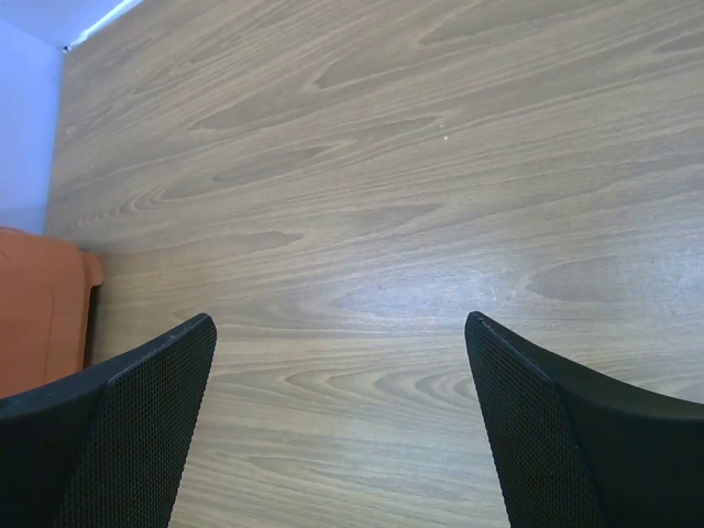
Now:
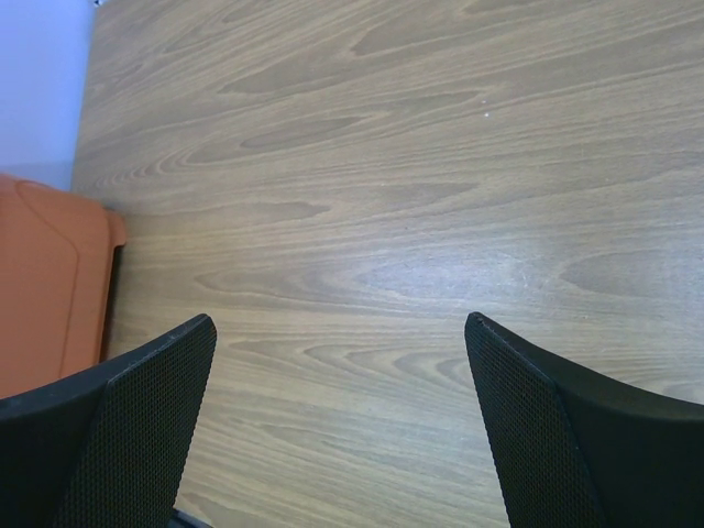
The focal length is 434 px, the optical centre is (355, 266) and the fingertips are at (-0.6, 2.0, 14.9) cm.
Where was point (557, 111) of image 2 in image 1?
[510, 131]
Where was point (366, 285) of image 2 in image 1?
[343, 309]
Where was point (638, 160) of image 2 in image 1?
[588, 172]
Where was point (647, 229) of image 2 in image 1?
[602, 237]
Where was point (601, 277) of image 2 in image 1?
[564, 286]
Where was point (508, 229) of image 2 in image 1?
[474, 245]
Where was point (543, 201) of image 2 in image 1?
[505, 217]
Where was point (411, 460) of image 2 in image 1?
[398, 480]
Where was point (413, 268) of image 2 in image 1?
[386, 289]
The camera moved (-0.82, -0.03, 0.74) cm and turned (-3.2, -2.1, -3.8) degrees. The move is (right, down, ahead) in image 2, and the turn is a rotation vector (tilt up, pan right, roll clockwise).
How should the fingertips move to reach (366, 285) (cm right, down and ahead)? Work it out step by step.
Same point in image 1: (343, 309)
Lens distortion: small
Without the rotation = (343, 309) rotated by (3.2, 2.1, 3.8) degrees = (357, 284)
Parallax in x = 357 - 366 = -9 px, too small to triangulate
Depth ≈ 35.9 cm
Right of the camera = (x - centre x) · depth / focal length = (366 - 355) · 35.9 / 434 = 0.9 cm
Down from the camera = (y - centre y) · depth / focal length = (285 - 266) · 35.9 / 434 = 1.6 cm
Offset = (right, down, depth) - fingertips = (0.9, 1.6, 35.9) - (-0.6, 2.0, 14.9) = (1.5, -0.4, 21.0) cm
Between the fingers? no
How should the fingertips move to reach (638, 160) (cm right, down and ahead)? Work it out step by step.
Same point in image 1: (588, 172)
Lens distortion: small, but the point shifts too little to triangulate reliably
Depth ≈ 26.2 cm
Right of the camera ≈ 17.4 cm
Down from the camera ≈ -6.5 cm
Offset = (right, down, depth) - fingertips = (17.4, -6.5, 26.2) - (-0.6, 2.0, 14.9) = (18.0, -8.5, 11.3) cm
Between the fingers? no
